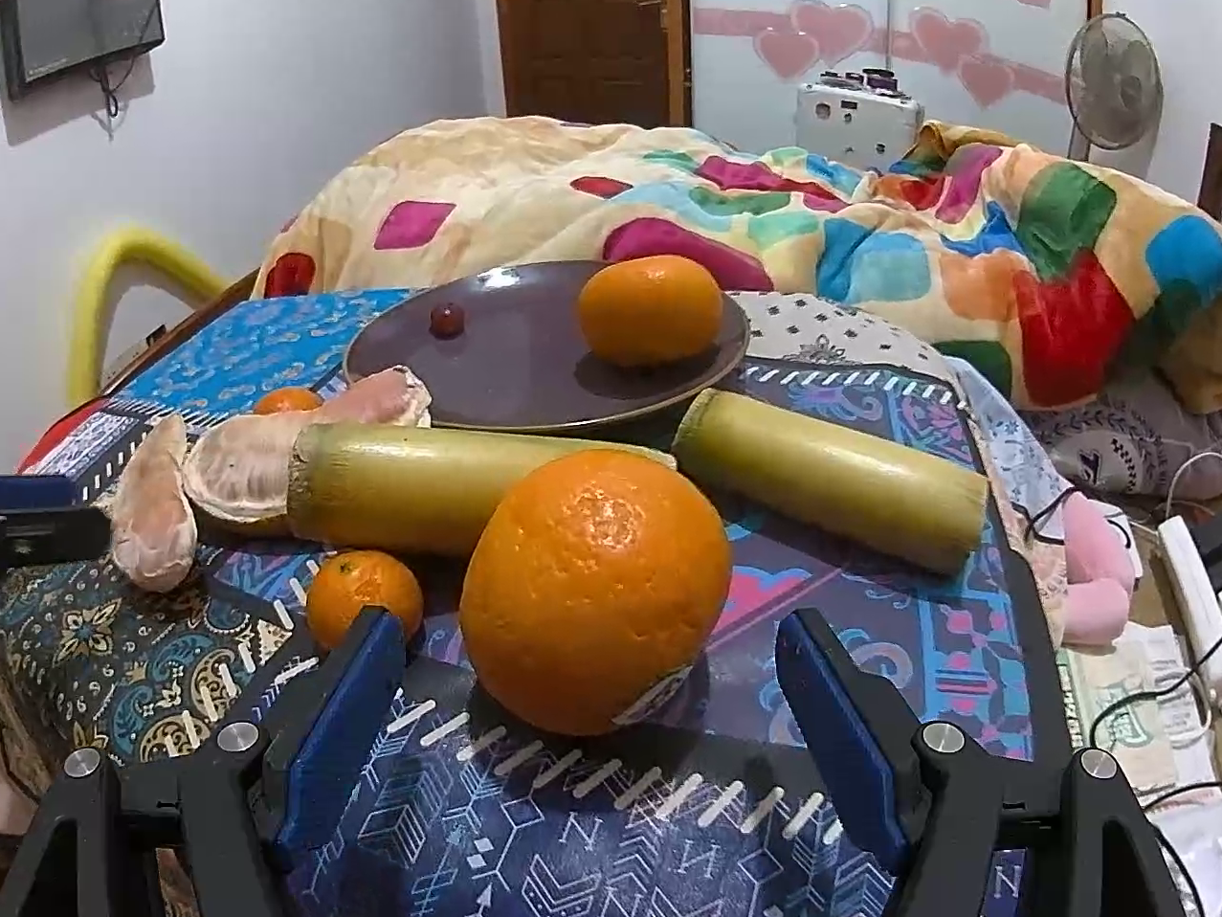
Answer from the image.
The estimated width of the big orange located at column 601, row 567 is 5 cm.
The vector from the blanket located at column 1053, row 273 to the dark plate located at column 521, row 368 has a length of 58 cm.
